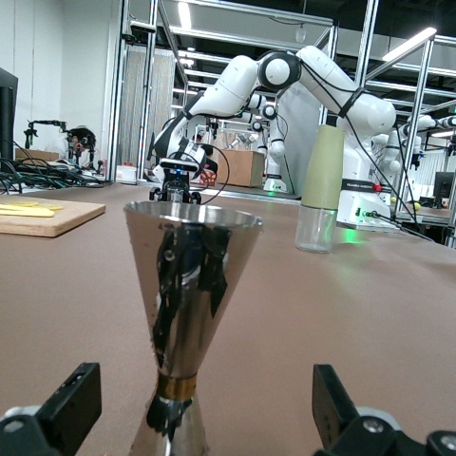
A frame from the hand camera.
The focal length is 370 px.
* **the metal measuring cup located at (187, 304) vertical alignment error from the gripper axis, hand camera:** Up: 0.043 metres
* **the metal measuring cup located at (187, 304) lateral position vs fingertips:** Left: 0.004 metres
